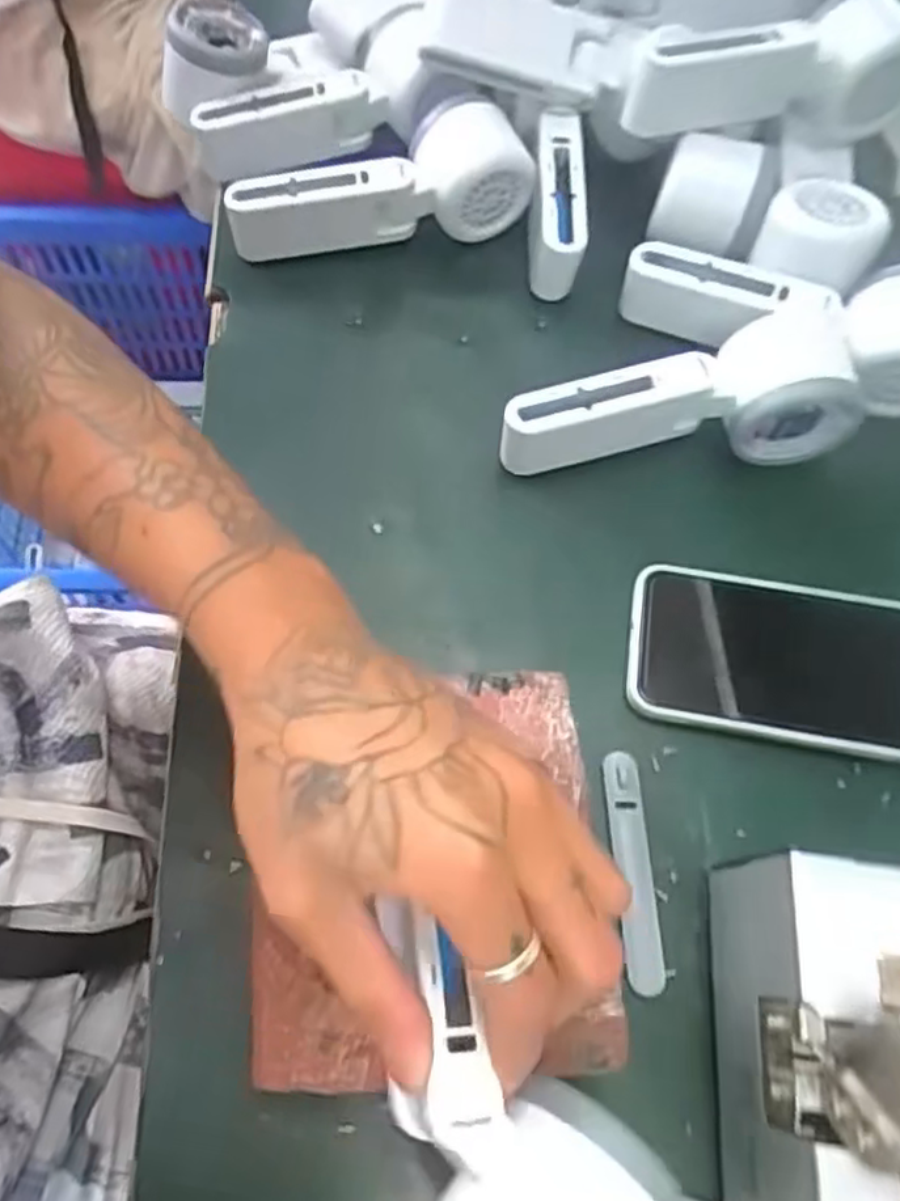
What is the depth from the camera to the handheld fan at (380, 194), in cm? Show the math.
Edge pixels: (238, 256), (527, 151)
Actual size across the line of sight ≈ 16.9 cm
Apparent size = √((527 − 238)² + (256 − 151)²) = 307 px
Focal length ≈ 830 px
Depth = focal length × actual size ÷ apparent size = 830 × 16.9 ÷ 307 = 45.7 cm
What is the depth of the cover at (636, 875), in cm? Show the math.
Edge pixels: (618, 750), (650, 1000)
Actual size across the line of sight ≈ 10.4 cm
Apparent size = √((650 − 618)² + (1000 − 750)²) = 252 px
Depth = focal length × actual size ÷ apparent size = 830 × 10.4 ÷ 252 = 34.3 cm
